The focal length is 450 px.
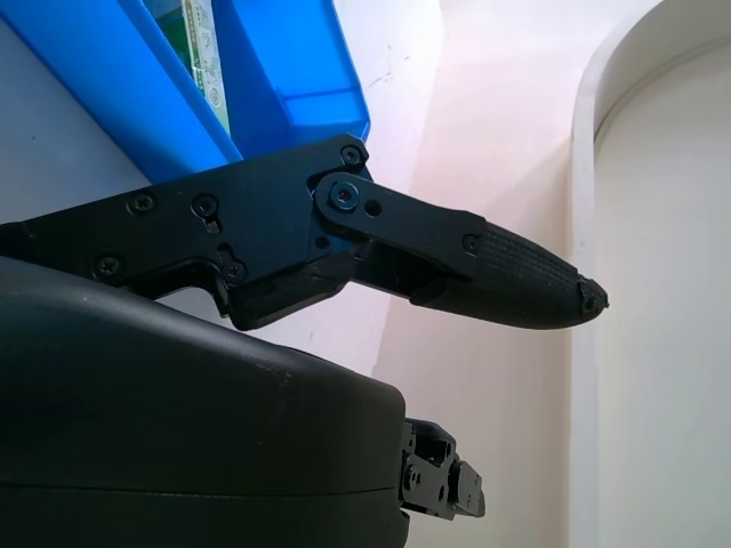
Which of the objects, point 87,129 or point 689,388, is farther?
point 689,388

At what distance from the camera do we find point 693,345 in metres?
0.412

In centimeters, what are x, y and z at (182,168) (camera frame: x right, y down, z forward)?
(-9.5, -5.3, 22.1)

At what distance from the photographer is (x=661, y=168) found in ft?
1.553

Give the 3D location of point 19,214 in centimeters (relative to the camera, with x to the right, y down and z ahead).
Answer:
(-14.5, -2.5, 18.1)

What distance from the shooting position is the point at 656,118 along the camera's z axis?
0.494 meters

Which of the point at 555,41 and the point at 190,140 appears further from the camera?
the point at 555,41

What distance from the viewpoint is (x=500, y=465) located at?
0.438m

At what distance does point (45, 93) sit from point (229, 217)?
17.2 cm

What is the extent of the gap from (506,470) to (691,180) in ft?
1.152

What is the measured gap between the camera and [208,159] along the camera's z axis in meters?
0.207

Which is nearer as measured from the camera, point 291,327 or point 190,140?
point 190,140

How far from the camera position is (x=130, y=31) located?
0.159 metres

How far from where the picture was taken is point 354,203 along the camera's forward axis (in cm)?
8.7

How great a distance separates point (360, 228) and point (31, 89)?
185 mm

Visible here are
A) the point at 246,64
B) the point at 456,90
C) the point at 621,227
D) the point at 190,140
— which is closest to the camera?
the point at 190,140

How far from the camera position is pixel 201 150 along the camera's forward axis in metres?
0.203

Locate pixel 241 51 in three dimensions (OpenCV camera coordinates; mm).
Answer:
(-87, -146, 292)

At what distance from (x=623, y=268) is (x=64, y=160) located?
466 mm

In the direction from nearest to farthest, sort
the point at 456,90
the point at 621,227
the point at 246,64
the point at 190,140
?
the point at 190,140 < the point at 246,64 < the point at 621,227 < the point at 456,90

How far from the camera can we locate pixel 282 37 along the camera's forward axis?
0.290m

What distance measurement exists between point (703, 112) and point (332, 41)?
1.402 ft

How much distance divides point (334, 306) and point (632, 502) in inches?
12.38
